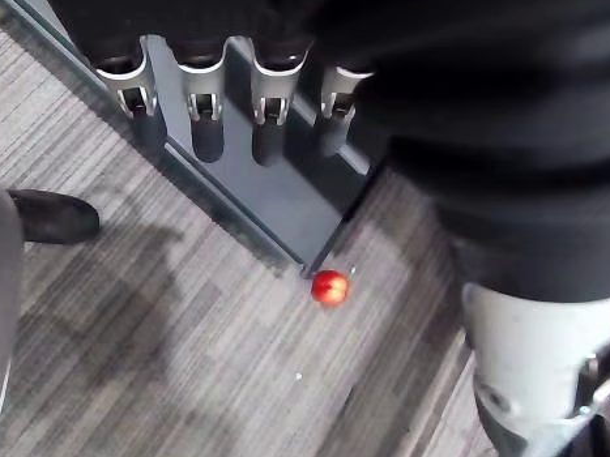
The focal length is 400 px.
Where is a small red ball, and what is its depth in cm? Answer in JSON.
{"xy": [332, 285], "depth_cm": 69.3}
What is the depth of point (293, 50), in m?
0.113
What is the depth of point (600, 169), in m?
0.061
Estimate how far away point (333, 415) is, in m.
0.745
